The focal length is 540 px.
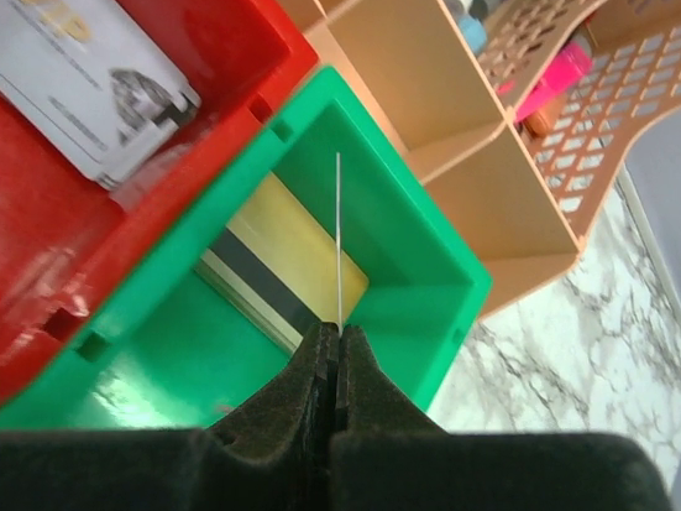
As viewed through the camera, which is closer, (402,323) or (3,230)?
(3,230)

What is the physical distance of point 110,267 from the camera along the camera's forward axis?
0.481ft

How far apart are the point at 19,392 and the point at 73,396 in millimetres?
12

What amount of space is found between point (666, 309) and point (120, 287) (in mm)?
546

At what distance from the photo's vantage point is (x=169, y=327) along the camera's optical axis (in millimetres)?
228

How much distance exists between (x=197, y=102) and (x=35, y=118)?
63 millimetres

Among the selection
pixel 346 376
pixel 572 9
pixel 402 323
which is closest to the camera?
pixel 346 376

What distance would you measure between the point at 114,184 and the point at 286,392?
15.4 cm

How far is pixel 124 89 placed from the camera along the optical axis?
0.21 meters

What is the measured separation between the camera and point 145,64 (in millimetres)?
220

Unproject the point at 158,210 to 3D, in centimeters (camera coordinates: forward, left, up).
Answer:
(15.6, 5.2, 1.3)

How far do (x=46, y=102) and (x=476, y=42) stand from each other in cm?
25.0

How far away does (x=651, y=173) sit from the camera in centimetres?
49.7

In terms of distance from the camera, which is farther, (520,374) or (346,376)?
(520,374)

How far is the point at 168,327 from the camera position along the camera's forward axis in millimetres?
227

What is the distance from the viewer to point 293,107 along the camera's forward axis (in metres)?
0.18

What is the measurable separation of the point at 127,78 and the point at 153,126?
0.067 feet

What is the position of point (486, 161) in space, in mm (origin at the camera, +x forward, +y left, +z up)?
(258, -71, 45)

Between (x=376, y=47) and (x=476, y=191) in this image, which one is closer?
(x=376, y=47)

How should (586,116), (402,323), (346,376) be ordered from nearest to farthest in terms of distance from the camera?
(346,376) < (402,323) < (586,116)

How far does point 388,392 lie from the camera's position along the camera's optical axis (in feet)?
0.30

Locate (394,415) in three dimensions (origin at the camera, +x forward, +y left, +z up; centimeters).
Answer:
(8.3, -0.9, -2.5)

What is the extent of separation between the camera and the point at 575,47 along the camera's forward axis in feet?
1.27
